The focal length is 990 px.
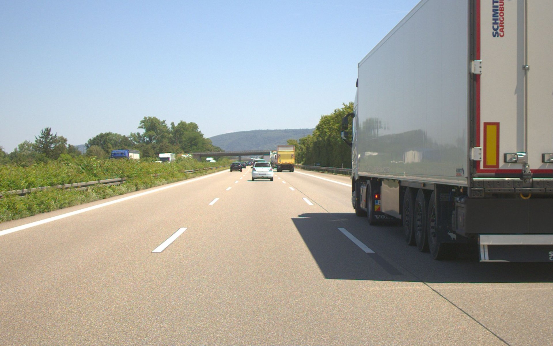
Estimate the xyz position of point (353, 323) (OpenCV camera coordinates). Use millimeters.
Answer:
(740, 1442, 9282)

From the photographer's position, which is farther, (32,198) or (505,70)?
(32,198)

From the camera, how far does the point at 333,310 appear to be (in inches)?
400

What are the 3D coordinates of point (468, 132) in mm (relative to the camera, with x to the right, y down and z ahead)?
(2475, -466, 12595)

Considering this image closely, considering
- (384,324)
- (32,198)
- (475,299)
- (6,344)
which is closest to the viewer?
(6,344)

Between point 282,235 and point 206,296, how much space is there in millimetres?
8854

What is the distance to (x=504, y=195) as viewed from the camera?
10.8 m

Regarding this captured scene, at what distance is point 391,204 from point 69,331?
43.9ft

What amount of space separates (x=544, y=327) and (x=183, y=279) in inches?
202

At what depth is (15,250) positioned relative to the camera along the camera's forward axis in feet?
54.4

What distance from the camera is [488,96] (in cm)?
1144

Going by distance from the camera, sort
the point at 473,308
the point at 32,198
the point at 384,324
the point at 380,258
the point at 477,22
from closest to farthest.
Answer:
the point at 384,324 < the point at 473,308 < the point at 477,22 < the point at 380,258 < the point at 32,198

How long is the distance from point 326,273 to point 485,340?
5.08 meters

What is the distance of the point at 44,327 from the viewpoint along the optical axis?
892cm

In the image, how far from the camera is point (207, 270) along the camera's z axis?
13.7 metres

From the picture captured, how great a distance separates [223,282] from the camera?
40.4 ft

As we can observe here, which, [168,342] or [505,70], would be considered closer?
[168,342]

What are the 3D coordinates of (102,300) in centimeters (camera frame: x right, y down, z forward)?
(-186, 141, 1070)

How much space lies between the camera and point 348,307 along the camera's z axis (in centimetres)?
1032

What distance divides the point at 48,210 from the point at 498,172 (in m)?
19.3

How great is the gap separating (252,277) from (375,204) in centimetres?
1216

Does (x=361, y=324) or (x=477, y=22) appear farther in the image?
(x=477, y=22)

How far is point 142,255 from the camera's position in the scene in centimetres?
1579
